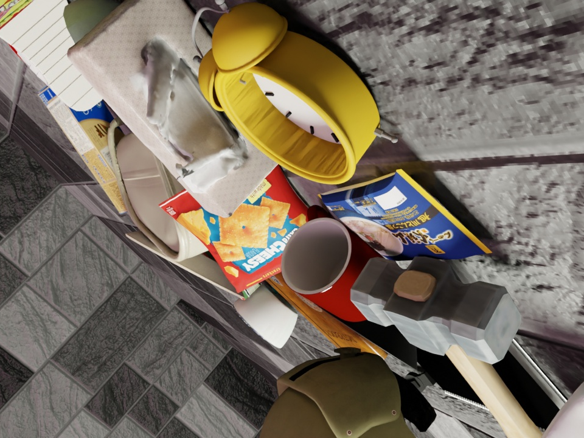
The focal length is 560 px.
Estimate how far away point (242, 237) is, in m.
0.561
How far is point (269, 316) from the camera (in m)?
0.948
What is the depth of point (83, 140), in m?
0.772
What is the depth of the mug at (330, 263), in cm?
52.5
